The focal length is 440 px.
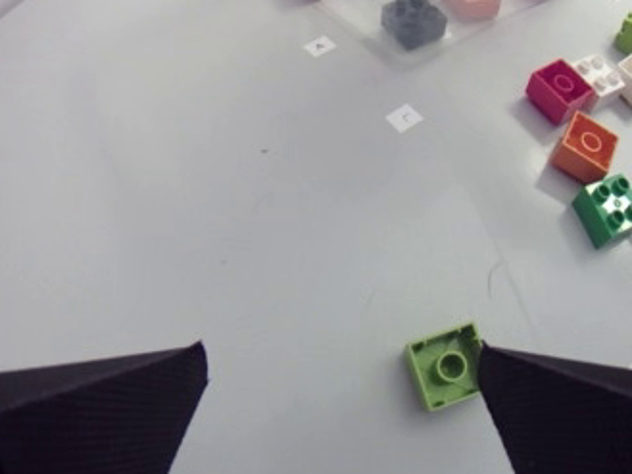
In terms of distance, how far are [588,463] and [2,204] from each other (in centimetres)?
35.0

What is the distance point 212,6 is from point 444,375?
318 mm

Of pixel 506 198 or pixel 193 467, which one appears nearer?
pixel 193 467

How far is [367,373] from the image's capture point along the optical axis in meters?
0.20

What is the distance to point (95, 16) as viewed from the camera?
0.34m

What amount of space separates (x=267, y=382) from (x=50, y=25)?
1.337 feet

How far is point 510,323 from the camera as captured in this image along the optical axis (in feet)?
0.64

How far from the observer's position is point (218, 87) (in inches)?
10.80

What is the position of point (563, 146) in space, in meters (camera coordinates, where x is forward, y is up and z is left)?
(0.207, 0.050, -0.135)

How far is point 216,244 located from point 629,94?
28.8cm

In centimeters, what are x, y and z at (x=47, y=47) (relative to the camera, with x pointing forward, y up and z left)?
(33.1, 18.2, 26.0)

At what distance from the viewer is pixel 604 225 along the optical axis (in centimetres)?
19.3

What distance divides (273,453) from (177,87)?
0.24 metres

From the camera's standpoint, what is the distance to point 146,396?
0.252 ft

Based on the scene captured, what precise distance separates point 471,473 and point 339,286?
4.38 inches

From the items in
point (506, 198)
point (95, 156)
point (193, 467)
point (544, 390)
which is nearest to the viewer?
point (544, 390)

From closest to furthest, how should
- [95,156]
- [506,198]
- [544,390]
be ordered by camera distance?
[544,390]
[506,198]
[95,156]

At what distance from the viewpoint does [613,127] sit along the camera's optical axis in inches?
9.23

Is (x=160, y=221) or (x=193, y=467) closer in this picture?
(x=193, y=467)

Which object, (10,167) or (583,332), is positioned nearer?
(583,332)

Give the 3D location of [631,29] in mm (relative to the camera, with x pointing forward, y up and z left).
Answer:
(241, 162, -238)

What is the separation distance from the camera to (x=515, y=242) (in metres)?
0.21

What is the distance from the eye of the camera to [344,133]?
248mm
